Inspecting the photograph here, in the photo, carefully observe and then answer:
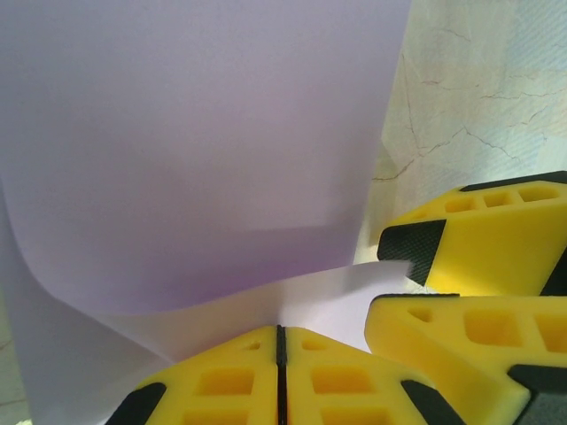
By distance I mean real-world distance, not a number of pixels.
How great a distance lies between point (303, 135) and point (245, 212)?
25 millimetres

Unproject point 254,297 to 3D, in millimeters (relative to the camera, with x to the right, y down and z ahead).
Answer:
(-7, 24, 101)

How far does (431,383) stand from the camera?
6.2 centimetres

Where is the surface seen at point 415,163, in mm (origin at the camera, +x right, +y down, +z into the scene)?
(53, -20, 135)

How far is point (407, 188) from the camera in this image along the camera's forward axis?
138 mm

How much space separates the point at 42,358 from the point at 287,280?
6.4 centimetres

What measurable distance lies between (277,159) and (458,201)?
3.06 inches

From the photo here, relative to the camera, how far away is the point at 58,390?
7.1cm

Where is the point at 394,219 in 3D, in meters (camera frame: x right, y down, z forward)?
(0.047, 0.002, 0.140)

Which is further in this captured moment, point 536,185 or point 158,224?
point 536,185

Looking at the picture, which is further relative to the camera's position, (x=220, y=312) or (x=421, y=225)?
(x=421, y=225)

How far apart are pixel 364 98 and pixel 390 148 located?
0.025m

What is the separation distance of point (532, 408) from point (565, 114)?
0.284 m

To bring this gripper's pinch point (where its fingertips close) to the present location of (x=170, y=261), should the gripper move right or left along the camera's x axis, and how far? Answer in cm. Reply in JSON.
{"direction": "left", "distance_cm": 2.5}

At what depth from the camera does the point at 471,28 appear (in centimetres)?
12.7

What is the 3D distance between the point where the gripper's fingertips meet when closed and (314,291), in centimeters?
2.4

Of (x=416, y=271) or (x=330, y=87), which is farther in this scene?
(x=416, y=271)

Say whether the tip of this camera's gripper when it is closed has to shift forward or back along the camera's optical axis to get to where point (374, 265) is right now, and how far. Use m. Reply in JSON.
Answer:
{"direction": "forward", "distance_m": 0.038}

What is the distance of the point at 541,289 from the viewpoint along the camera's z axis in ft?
0.388

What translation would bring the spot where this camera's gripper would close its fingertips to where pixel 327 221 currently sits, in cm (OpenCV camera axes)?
(1.5, -3.3, 1.8)

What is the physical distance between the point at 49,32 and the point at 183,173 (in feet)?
0.104

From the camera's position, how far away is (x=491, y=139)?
7.04 inches

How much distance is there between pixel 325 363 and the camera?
0.229 feet

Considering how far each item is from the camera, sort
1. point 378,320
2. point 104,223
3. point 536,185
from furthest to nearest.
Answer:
point 536,185 > point 378,320 > point 104,223

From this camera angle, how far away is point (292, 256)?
0.106 metres

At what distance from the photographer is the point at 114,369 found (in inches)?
3.09

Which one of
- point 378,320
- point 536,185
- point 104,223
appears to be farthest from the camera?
point 536,185
